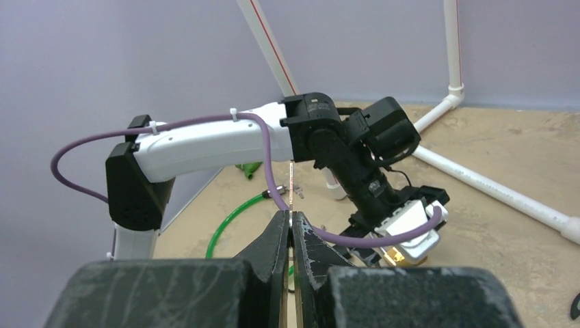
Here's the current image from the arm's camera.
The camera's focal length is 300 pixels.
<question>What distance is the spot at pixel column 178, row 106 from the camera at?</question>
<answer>87.1cm.</answer>
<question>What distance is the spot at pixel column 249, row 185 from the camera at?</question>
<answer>82.1cm.</answer>
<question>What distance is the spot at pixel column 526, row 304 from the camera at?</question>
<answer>39.4cm.</answer>
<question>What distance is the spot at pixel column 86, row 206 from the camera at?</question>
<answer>74.5cm.</answer>
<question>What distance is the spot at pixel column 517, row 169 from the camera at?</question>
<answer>53.8cm.</answer>
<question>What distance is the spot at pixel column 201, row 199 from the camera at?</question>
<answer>86.7cm.</answer>
